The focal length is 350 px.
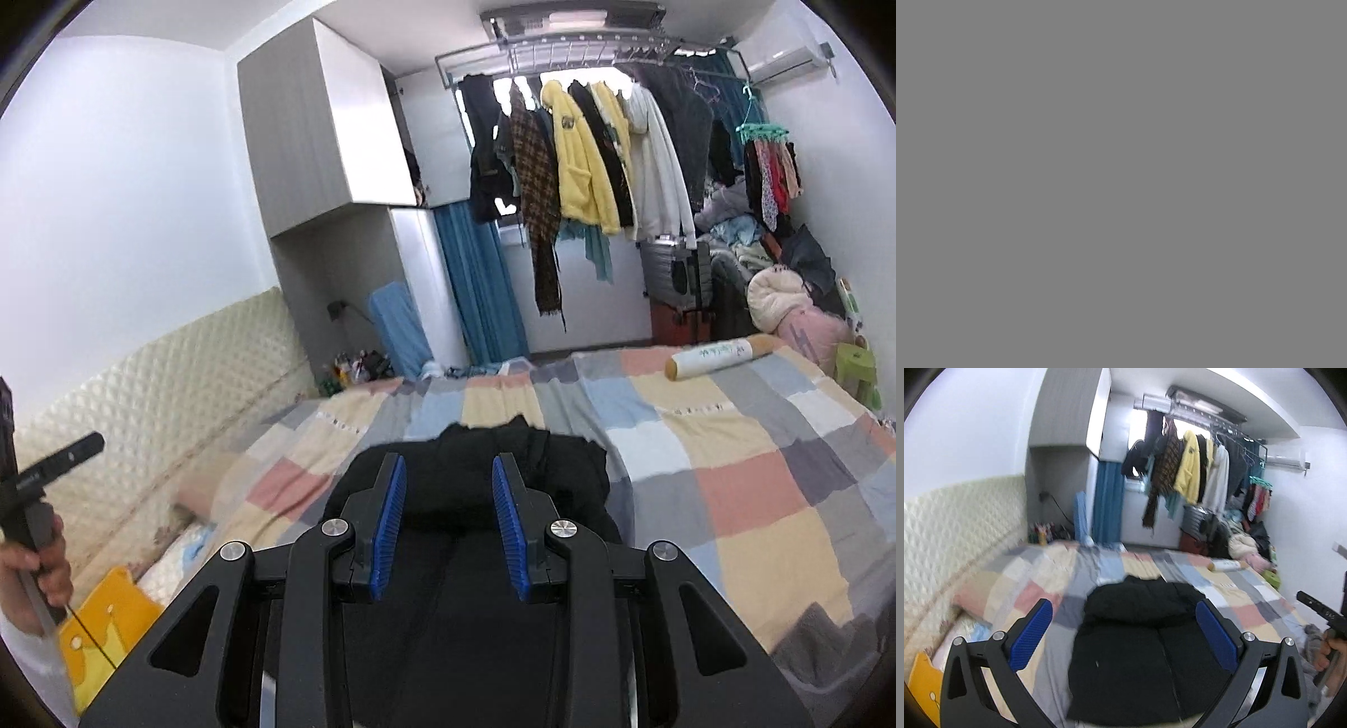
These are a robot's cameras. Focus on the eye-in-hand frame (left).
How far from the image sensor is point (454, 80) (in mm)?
1670

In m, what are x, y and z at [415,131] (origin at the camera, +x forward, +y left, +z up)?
(1.885, 0.200, 1.609)

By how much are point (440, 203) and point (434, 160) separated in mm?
315

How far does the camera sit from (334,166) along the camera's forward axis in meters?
1.120

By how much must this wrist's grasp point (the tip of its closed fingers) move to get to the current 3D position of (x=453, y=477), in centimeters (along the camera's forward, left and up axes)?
(45.7, -1.5, -14.7)

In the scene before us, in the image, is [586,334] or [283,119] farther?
[586,334]

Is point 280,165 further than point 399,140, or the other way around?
point 399,140

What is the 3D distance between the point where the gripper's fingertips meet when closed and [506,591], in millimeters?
386

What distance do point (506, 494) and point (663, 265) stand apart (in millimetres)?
2173

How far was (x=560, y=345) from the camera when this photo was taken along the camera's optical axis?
8.062 ft

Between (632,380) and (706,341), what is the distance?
4.136ft

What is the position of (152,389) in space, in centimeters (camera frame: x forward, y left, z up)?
(74.8, 87.1, -5.0)

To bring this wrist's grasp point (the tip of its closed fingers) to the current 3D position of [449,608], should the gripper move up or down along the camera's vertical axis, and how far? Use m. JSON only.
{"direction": "down", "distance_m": 0.284}

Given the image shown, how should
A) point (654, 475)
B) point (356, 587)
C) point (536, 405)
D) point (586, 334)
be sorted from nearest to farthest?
point (356, 587) → point (654, 475) → point (536, 405) → point (586, 334)

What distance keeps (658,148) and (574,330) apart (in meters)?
1.528

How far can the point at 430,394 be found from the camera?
115.2 centimetres

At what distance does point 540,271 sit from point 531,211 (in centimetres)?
39.6

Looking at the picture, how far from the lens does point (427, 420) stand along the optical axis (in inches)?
39.03

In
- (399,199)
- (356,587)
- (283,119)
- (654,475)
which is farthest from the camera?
(399,199)

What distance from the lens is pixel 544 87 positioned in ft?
3.455

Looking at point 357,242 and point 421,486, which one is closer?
point 421,486

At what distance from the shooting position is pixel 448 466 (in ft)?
1.995

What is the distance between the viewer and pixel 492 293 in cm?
231.4

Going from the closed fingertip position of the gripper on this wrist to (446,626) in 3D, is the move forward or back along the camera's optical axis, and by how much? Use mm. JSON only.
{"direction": "forward", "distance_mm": 229}

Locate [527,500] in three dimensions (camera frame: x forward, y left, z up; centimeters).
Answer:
(8.7, -2.2, -3.5)

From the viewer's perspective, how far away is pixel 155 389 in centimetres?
75.8

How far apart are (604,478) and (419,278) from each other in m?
1.485
